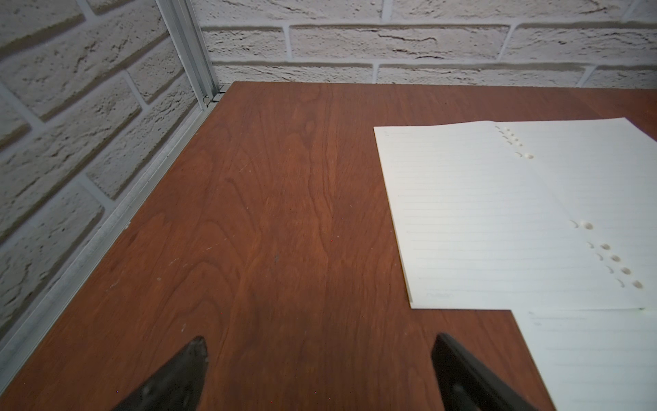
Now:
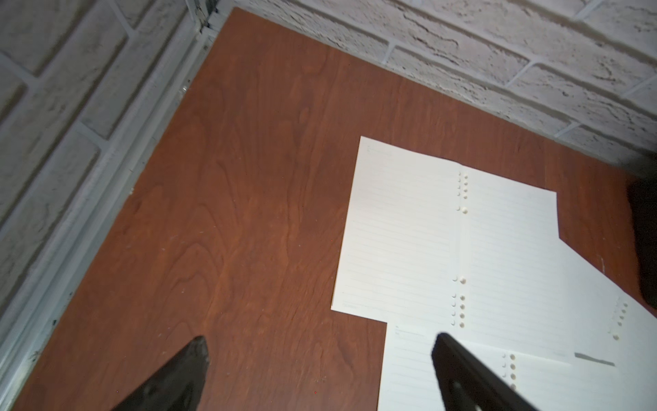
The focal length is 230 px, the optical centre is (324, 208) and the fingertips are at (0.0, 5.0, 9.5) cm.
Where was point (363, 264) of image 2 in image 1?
[432, 238]
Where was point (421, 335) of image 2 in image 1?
[580, 318]
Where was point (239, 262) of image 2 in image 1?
[260, 273]
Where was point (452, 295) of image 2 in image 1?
[586, 245]
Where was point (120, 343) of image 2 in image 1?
out of view
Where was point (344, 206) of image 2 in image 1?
[380, 184]
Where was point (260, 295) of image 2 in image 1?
[297, 310]
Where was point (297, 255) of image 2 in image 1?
[337, 248]
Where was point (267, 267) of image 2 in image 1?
[300, 271]
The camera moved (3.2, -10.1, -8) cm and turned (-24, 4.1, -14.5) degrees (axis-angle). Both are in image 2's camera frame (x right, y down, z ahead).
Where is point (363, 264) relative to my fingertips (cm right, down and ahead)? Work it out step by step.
Same point in image 1: (432, 238)
Lens distortion: small
Corrected for the turn = (432, 238) rotated by (24, -4.1, 14.5) degrees = (415, 165)
Disparity in y = 165 − 264 = -99 px
Pixels from centre = 165 − 208 = -43 px
Depth = (focal length × move down − pixels from centre × move ahead) / disparity = (230 × (-10.1) − (-43) × (-8)) / (-99) = (-2323 − 344) / (-99) = -2667 / (-99) = 26.9 cm
Right of the camera ≈ 4.6 cm
Down from the camera ≈ 6.1 cm
Offset = (right, down, depth) − fingertips = (4.6, 6.1, 26.9) − (0.0, 5.0, 9.5) = (4.6, 1.1, 17.4) cm
Between the fingers? no
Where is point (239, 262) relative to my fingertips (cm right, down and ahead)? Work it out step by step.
Same point in image 1: (260, 273)
Lens distortion: small
Corrected for the turn = (260, 273) rotated by (24, -4.1, 14.5) degrees = (241, 156)
Disparity in y = 156 − 262 = -106 px
Pixels from centre = 156 − 208 = -52 px
Depth = (focal length × move down − pixels from centre × move ahead) / disparity = (230 × (-10.1) − (-52) × (-8)) / (-106) = (-2323 − 416) / (-106) = -2739 / (-106) = 25.8 cm
Right of the camera ≈ -9.6 cm
Down from the camera ≈ 5.6 cm
Offset = (right, down, depth) − fingertips = (-9.6, 5.6, 25.8) − (0.0, 5.0, 9.5) = (-9.6, 0.6, 16.3) cm
Between the fingers? no
